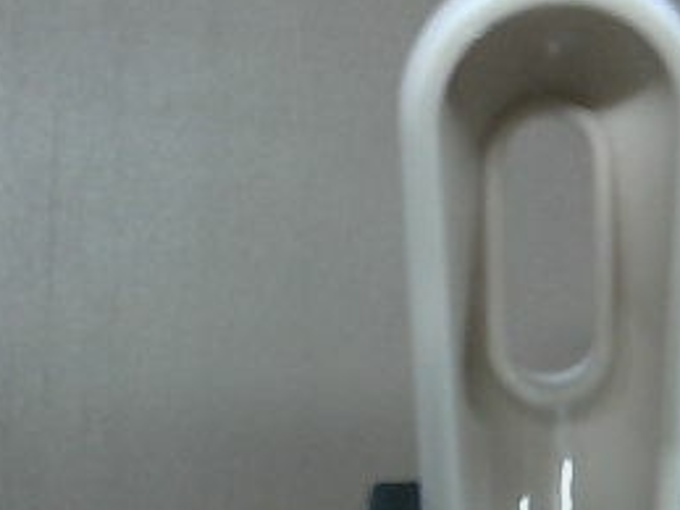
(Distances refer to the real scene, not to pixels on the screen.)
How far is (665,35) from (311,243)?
0.123 m

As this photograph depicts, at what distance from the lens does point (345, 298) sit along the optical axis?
253 millimetres

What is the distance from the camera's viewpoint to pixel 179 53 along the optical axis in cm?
26.5

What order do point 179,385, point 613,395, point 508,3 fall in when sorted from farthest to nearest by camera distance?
point 179,385 → point 613,395 → point 508,3

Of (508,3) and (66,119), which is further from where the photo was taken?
(66,119)

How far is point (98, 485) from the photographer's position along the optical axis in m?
0.249

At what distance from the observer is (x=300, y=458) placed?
24.8 centimetres

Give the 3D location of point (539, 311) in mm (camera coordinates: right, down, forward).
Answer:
(42, 12, 254)

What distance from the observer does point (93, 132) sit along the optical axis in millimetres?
263

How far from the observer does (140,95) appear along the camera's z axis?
0.264 meters

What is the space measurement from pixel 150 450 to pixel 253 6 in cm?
9.7

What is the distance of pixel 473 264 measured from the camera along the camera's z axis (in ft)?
0.490

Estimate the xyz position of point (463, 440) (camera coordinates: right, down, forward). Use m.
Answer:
(0.015, 0.023, 0.148)

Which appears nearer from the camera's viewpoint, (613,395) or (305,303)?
(613,395)

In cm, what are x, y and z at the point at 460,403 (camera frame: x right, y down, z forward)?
(1.5, 1.8, 14.7)

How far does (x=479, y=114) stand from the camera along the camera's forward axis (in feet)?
0.481

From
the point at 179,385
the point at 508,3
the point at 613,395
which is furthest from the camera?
the point at 179,385

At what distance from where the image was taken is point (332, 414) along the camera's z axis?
0.250 meters

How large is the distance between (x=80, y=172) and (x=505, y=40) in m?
0.145

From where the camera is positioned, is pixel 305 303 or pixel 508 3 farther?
pixel 305 303

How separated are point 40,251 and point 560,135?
11.2 cm

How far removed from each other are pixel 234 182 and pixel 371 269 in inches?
1.35

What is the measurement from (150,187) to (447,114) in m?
0.134
